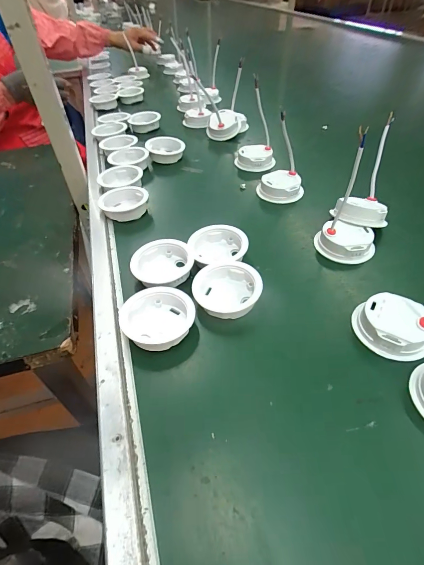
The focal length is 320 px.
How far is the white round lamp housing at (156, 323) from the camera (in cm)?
32.5
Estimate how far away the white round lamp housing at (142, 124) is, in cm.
69.7
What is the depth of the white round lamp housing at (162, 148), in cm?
59.8
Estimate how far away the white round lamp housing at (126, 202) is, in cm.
48.1
